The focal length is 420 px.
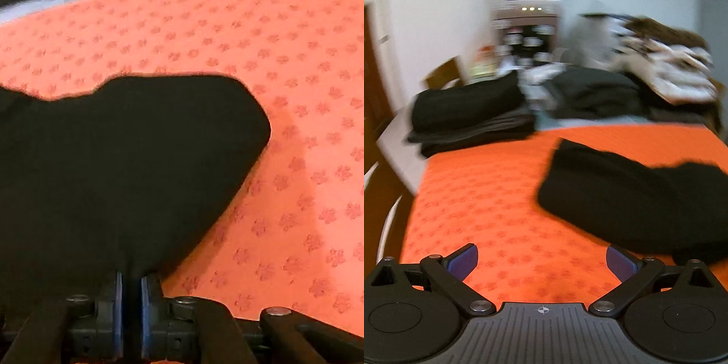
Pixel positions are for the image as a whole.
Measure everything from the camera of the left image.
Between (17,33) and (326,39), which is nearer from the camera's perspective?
(326,39)

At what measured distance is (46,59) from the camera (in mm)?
399

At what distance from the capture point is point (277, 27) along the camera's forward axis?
35.9cm

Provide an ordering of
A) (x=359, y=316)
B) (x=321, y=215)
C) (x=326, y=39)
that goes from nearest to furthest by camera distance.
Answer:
(x=359, y=316), (x=321, y=215), (x=326, y=39)

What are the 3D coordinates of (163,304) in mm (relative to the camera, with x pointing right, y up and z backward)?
(-4, -31, -103)

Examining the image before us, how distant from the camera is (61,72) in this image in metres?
0.381

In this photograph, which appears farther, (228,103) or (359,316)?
(228,103)

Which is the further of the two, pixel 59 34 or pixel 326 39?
pixel 59 34

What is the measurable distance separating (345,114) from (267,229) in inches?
4.33

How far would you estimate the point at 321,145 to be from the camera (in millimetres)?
288

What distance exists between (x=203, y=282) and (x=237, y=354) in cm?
18.2

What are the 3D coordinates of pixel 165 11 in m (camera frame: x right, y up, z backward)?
(-0.013, 0.170, -0.401)

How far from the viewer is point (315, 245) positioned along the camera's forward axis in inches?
9.90

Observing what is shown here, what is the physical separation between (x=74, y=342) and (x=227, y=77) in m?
0.237

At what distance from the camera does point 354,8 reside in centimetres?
35.7

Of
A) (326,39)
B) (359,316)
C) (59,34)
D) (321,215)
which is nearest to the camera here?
(359,316)

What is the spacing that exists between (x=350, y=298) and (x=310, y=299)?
0.024 meters

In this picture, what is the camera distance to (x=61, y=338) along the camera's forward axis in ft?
0.260

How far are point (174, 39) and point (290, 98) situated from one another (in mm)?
127

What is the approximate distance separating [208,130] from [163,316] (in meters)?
0.182

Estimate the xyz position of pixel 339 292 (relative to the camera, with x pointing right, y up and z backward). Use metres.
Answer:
(0.094, -0.065, -0.233)

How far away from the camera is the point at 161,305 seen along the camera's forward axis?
0.102 m

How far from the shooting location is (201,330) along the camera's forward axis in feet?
0.279
